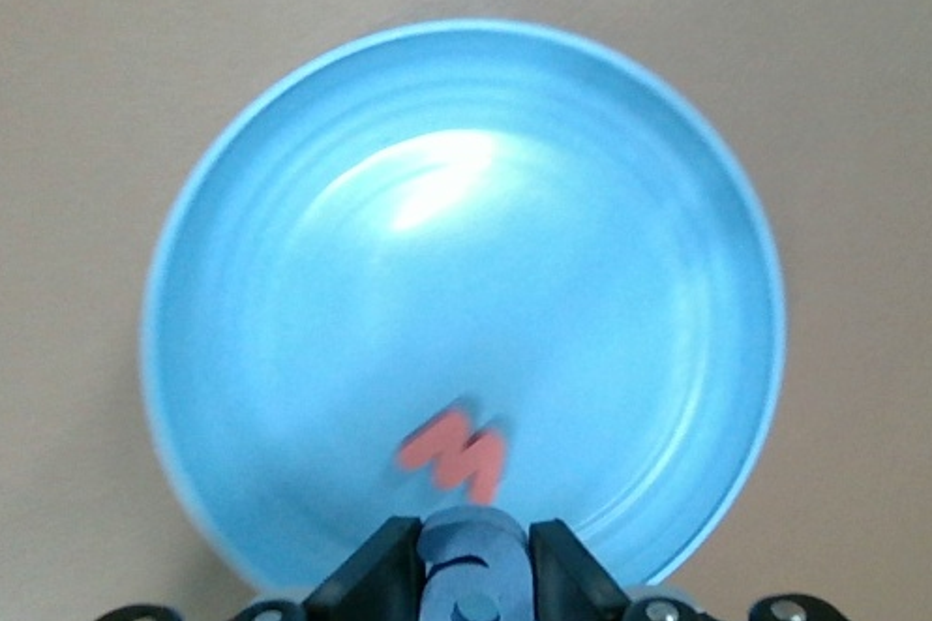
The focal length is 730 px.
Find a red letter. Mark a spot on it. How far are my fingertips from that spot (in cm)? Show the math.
Where the fingertips would meet: pixel (477, 545), depth ≈ 16.4 cm
Red letter: pixel (454, 454), depth ≈ 24.1 cm
Ahead = object depth - fingertip depth = 24.1 - 16.4 = 7.7 cm
Right of the fingertips ≈ -1.3 cm
Down from the fingertips ≈ -0.2 cm
Distance = √(ahead² + right² + down²) = √(7.7² + (-1.3)² + (-0.2)²) = 7.8 cm
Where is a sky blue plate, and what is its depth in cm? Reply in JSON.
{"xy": [295, 259], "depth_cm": 23.4}
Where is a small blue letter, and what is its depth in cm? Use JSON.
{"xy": [479, 605], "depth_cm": 14.4}
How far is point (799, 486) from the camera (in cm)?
27.7
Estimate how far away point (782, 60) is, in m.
0.26
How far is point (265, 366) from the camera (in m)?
0.23
